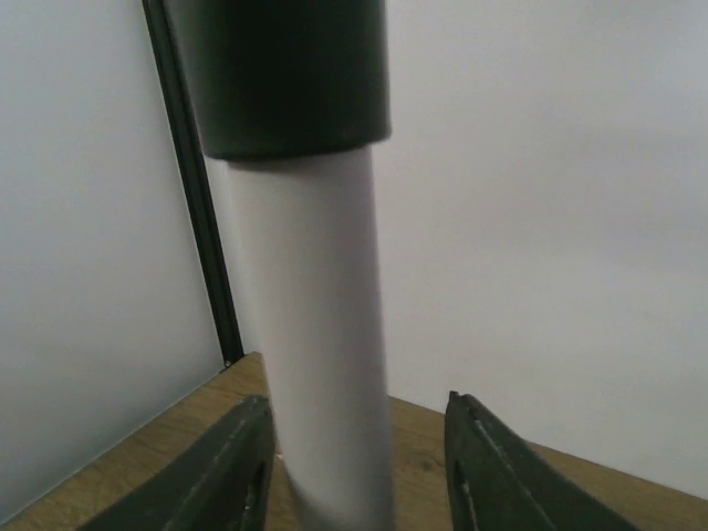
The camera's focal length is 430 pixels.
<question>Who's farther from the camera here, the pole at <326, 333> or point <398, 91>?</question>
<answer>point <398, 91></answer>
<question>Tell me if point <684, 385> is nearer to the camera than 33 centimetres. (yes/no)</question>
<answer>no</answer>
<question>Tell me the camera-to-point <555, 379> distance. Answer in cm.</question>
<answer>48.5 centimetres</answer>
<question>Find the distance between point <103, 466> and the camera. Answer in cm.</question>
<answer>54.7 centimetres</answer>
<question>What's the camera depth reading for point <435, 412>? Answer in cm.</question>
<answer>59.0 centimetres</answer>
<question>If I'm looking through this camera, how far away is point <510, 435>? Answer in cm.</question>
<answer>7.2 centimetres</answer>
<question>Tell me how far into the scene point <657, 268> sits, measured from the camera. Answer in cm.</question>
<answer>39.2 centimetres</answer>
